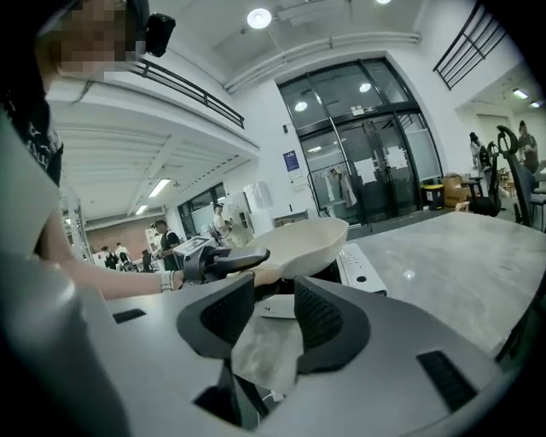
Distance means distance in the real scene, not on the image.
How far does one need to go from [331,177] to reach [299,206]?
2.972 ft

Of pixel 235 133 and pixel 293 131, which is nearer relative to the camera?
pixel 235 133

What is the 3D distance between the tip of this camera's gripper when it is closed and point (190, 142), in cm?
266.9

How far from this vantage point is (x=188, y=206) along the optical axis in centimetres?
428.3

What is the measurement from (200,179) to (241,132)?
2326 millimetres

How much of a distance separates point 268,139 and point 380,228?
3.174m

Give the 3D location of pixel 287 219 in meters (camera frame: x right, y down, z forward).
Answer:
(0.280, 0.111, 2.817)

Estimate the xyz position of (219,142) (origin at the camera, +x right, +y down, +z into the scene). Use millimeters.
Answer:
(-911, -1197, 1904)

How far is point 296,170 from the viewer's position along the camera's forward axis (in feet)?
8.943

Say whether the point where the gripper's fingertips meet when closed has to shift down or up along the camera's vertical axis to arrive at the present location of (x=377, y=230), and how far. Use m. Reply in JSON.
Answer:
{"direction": "down", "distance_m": 0.275}

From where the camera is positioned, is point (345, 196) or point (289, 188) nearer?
point (345, 196)

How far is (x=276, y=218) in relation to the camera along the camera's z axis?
2.900m

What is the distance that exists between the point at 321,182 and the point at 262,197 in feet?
4.437

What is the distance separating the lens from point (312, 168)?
9.143 feet

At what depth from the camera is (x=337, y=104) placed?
2336 millimetres

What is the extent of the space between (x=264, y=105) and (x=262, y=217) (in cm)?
282.1

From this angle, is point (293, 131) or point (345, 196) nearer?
point (345, 196)

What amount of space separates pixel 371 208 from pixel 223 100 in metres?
4.345

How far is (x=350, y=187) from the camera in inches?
85.42

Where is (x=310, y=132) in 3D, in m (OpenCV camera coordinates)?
(0.820, -1.880, 2.623)

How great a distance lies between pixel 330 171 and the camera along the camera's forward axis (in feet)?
7.797

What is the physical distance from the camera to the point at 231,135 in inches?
81.42

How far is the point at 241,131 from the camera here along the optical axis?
222.8cm

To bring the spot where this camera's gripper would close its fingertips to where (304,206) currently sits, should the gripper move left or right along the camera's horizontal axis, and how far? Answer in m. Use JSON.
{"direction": "right", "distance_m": 0.680}

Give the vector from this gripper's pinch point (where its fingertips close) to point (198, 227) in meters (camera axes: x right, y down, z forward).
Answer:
(-2.848, 0.427, 4.342)
